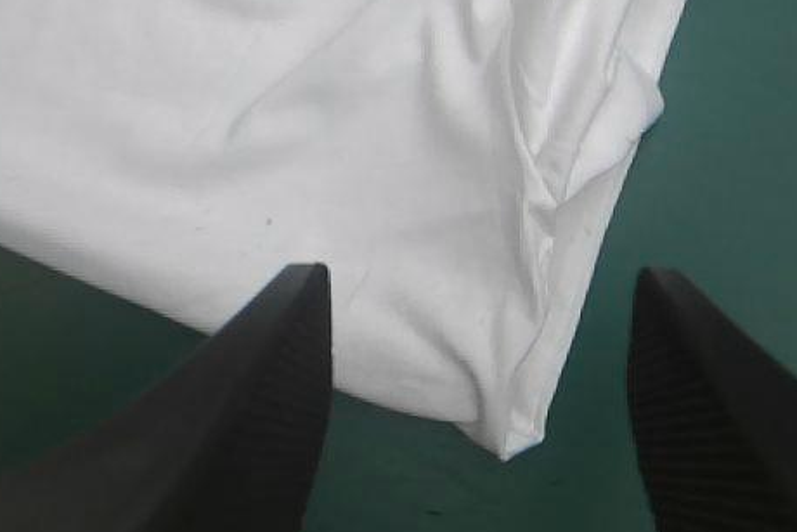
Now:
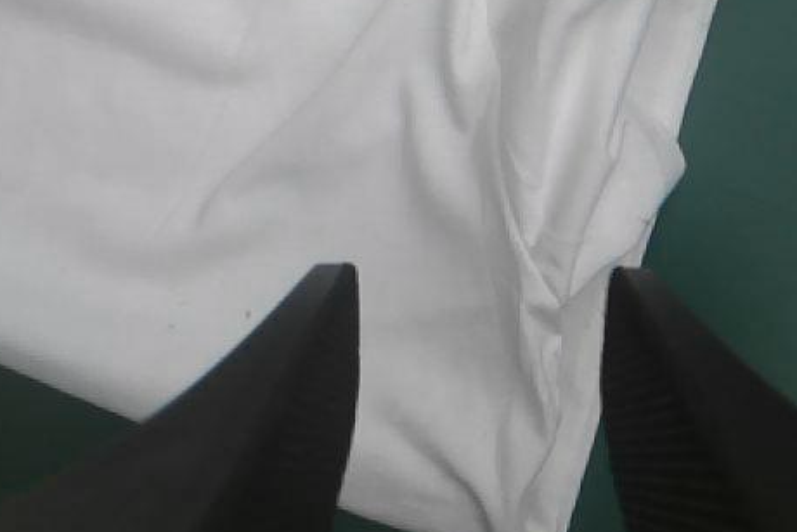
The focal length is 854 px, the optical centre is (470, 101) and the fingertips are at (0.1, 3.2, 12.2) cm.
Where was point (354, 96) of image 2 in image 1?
[379, 31]
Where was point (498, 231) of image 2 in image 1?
[505, 145]
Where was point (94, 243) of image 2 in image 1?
[127, 153]
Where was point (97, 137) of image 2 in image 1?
[136, 59]
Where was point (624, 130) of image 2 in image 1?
[617, 65]
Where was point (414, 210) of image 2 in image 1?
[429, 130]
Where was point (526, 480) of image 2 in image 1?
[516, 360]
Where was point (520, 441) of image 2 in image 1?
[514, 325]
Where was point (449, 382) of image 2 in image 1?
[453, 276]
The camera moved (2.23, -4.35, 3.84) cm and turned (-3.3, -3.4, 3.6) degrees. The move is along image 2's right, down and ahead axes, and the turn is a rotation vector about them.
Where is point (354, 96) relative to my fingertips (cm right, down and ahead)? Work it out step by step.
Same point in image 1: (379, 31)
Lens distortion: small
Without the rotation = (379, 31) rotated by (3.3, 3.4, -3.6) degrees = (424, -14)
Shift in y = -14 - 96 = -110 px
Pixels from centre = -14 - 101 = -115 px
Depth = (focal length * move down - pixels from centre * move ahead) / shift = (854 * (-4.35) - (-115) * 3.84) / (-110) = (-3714.9 - (-441.6)) / (-110) = -3273.3 / (-110) = 29.8 cm
Right of the camera = (x - centre x) * depth / focal length = (354 - 470) * 29.8 / 854 = -4.0 cm
Down from the camera = (y - centre y) * depth / focal length = (96 - 101) * 29.8 / 854 = -0.2 cm
From the fingertips = (right, down, depth) - fingertips = (-4.0, -0.2, 29.8) - (0.1, 3.2, 12.2) = (-4.1, -3.4, 17.6) cm
Is that point where the fingertips would close? no
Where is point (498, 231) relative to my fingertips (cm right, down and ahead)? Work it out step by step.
Same point in image 1: (505, 145)
Lens distortion: small
Without the rotation = (505, 145) rotated by (3.3, 3.4, -3.6) degrees = (557, 92)
Shift in y = 92 - 231 = -139 px
Pixels from centre = 92 - 101 = -9 px
Depth = (focal length * move down - pixels from centre * move ahead) / shift = (854 * (-4.35) - (-9) * 3.84) / (-139) = (-3714.9 - (-34.56)) / (-139) = -3680.34 / (-139) = 26.5 cm
Right of the camera = (x - centre x) * depth / focal length = (498 - 470) * 26.5 / 854 = 0.9 cm
Down from the camera = (y - centre y) * depth / focal length = (231 - 101) * 26.5 / 854 = 4.0 cm
From the fingertips = (right, down, depth) - fingertips = (0.9, 4.0, 26.5) - (0.1, 3.2, 12.2) = (0.8, 0.8, 14.3) cm
Is that point where the fingertips would close? no
